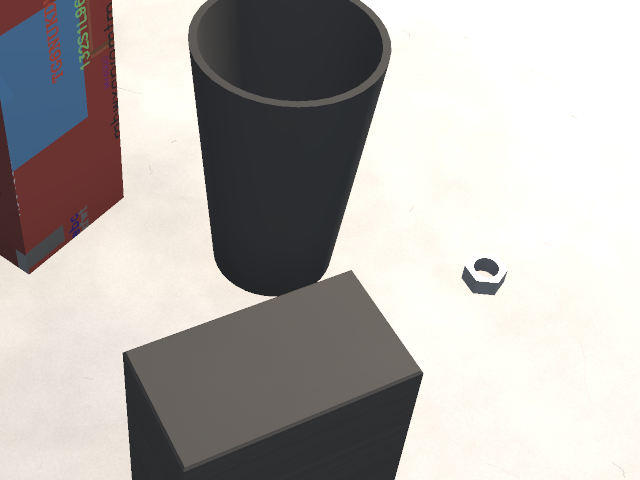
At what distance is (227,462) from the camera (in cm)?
32.3

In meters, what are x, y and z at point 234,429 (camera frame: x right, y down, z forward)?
(-0.025, 0.055, 0.324)

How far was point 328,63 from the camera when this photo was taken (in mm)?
439

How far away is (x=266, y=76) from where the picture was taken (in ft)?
1.468

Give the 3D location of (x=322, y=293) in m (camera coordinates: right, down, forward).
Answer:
(0.001, 0.017, 0.360)

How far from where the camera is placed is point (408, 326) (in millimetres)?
463

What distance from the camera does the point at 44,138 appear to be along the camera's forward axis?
0.424 metres

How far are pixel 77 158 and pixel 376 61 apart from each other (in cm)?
12.8

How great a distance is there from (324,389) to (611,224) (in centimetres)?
22.6

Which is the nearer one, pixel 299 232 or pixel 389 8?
pixel 299 232

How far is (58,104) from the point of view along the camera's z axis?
42.1 centimetres

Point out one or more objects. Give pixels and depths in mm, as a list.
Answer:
- cup (281, 145): 390 mm

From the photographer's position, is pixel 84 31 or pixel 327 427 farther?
pixel 84 31

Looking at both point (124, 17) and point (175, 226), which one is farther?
point (124, 17)

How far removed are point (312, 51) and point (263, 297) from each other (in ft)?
0.339

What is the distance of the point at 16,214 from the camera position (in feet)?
1.431

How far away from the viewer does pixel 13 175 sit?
0.419 metres

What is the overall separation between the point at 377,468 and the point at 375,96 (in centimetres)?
12.9
